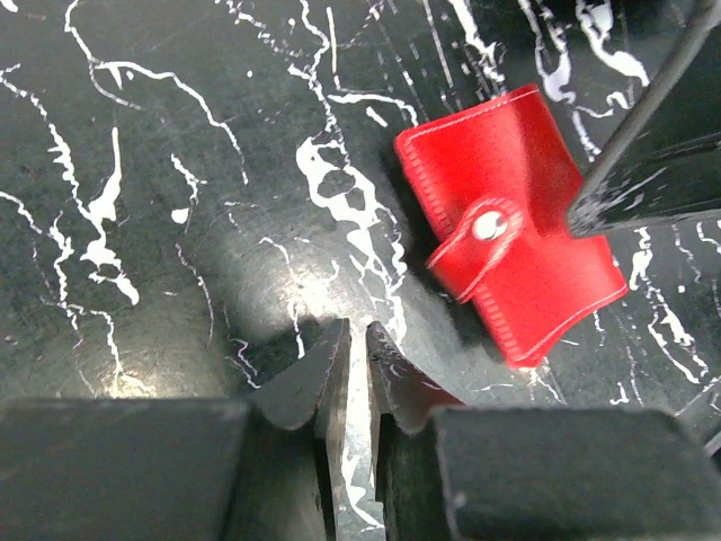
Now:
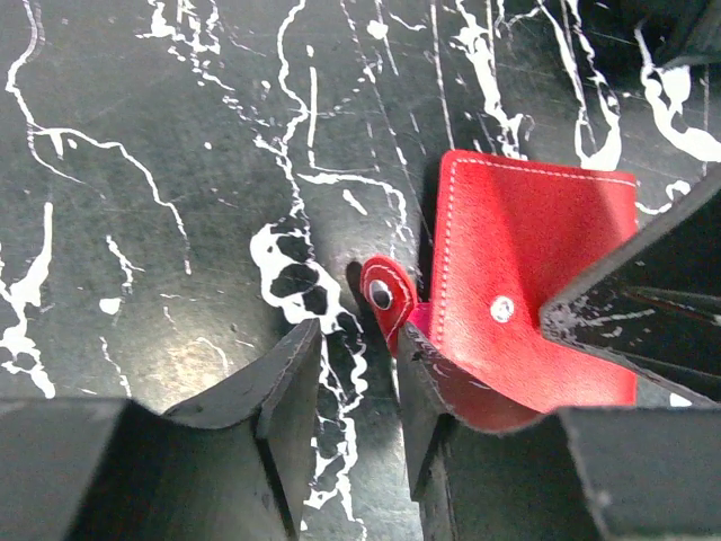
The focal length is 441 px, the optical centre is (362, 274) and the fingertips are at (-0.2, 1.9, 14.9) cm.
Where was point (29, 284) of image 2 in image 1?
[105, 201]
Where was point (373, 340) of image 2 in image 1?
[407, 228]
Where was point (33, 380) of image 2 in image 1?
[118, 287]
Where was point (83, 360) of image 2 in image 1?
[162, 265]
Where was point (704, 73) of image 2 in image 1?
[620, 9]
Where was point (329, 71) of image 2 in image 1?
[342, 10]
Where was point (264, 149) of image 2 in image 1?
[297, 76]
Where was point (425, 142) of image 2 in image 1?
[425, 66]
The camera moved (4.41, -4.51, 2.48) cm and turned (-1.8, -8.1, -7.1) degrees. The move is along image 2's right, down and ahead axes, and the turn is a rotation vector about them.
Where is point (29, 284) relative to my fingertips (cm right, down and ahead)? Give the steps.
In image 1: (105, 201)
Lens distortion: small
With the camera's turn undone = (105, 201) rotated by (1.8, 8.1, 7.1) degrees = (192, 166)
Shift in x = 192 − 29 = 163 px
Pixels from centre = 192 − 362 = -170 px
Depth = (focal length × move right − pixels from centre × move ahead) / shift = (441 × 4.41 − (-170) × 2.48) / 163 = (1944.81 − (-421.6)) / 163 = 2366.41 / 163 = 14.5 cm
Right of the camera ≈ -11.1 cm
Down from the camera ≈ 0.3 cm
From the fingertips = (right, down, depth) − fingertips = (-11.1, 0.3, 14.5) − (-0.2, 1.9, 14.9) = (-10.9, -1.6, -0.4) cm
If I closed now, would that point be between the fingertips? no
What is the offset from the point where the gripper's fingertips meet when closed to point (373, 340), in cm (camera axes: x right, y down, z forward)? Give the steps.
In image 1: (407, 228)
Lens distortion: small
With the camera's turn undone = (407, 228) rotated by (1.8, 8.1, 7.1) degrees = (478, 223)
Shift in y = 223 − 340 = -117 px
Pixels from centre = 223 − 274 = -51 px
Depth = (focal length × move down − pixels from centre × move ahead) / shift = (441 × (-4.51) − (-51) × 2.48) / (-117) = (-1988.91 − (-126.48)) / (-117) = -1862.43 / (-117) = 15.9 cm
Right of the camera = (x − centre x) × depth / focal length = (373 − 362) × 15.9 / 441 = 0.4 cm
Down from the camera = (y − centre y) × depth / focal length = (340 − 274) × 15.9 / 441 = 2.4 cm
From the fingertips = (right, down, depth) − fingertips = (0.4, 2.4, 15.9) − (-0.2, 1.9, 14.9) = (0.6, 0.5, 1.0) cm
If I closed now, would that point be between the fingertips? maybe
